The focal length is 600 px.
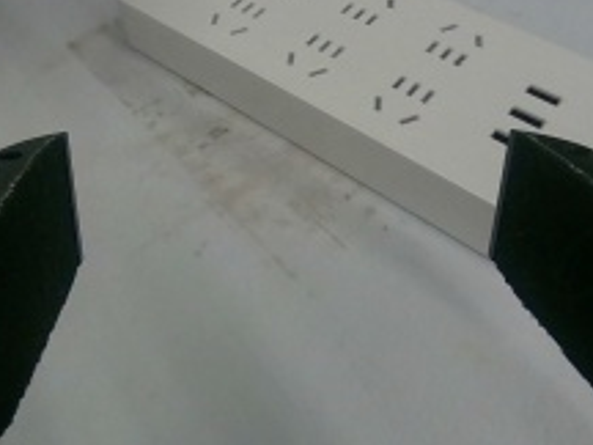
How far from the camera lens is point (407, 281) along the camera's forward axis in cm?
22.3

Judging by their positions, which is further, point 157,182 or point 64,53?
point 64,53

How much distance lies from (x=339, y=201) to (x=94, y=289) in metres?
0.10

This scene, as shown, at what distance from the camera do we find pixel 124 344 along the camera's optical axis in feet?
0.68

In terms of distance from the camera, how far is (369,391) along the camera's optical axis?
0.20m

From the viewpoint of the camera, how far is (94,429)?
0.19 m

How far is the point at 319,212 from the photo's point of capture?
9.40 inches

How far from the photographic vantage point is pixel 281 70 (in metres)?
0.24

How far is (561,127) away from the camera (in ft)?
0.73

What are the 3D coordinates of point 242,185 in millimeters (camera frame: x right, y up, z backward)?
(-22, 15, -246)

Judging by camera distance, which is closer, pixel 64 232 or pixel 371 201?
pixel 64 232

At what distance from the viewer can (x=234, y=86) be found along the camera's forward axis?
25.4 cm

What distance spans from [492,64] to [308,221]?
3.76 inches

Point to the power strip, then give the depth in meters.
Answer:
[371, 45], 0.248 meters

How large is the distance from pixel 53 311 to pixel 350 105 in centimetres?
15.7

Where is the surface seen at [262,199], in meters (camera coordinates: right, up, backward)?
(-0.014, 0.009, -0.242)

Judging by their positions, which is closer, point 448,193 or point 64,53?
point 448,193
